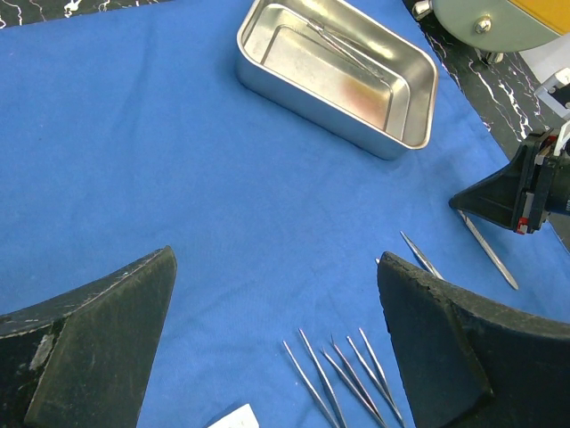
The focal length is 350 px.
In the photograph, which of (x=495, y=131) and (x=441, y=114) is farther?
(x=495, y=131)

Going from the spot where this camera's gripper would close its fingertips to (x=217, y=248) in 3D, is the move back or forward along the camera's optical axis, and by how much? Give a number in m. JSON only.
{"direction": "forward", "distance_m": 0.168}

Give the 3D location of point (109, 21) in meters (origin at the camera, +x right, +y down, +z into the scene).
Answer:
(-0.170, -0.195, 0.346)

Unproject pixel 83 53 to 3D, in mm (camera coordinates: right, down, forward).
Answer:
(-185, -153, 326)

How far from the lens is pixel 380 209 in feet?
1.30

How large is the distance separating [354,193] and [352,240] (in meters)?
0.06

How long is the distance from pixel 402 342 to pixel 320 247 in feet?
0.78

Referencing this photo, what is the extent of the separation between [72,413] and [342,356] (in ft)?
0.93

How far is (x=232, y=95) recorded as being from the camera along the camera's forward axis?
0.37m

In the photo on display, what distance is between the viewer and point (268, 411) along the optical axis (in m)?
0.29

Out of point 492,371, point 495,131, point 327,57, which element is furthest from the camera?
point 495,131

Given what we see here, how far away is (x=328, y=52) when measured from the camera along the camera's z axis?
1.455ft

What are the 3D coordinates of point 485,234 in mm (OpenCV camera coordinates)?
(267, 23, 446)

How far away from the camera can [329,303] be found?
0.34 meters

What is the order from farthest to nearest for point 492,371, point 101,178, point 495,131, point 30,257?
point 495,131, point 101,178, point 30,257, point 492,371

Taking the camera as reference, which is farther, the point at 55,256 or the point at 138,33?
the point at 138,33

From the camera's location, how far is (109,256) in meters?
0.28

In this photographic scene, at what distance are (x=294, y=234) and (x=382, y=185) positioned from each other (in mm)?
134

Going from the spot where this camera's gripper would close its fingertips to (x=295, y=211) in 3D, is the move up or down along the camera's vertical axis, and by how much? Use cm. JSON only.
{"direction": "up", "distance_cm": 2.3}

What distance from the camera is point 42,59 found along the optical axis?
0.31m

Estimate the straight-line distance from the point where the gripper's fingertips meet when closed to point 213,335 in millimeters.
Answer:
173

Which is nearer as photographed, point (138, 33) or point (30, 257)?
point (30, 257)

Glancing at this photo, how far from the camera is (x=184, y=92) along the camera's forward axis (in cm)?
35.3

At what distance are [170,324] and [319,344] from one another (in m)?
0.14

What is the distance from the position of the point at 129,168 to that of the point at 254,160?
11.9cm

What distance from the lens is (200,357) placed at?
28.4 cm

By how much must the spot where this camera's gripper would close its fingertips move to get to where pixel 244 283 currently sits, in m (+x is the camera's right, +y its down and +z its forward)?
(-0.029, 0.041, 0.167)
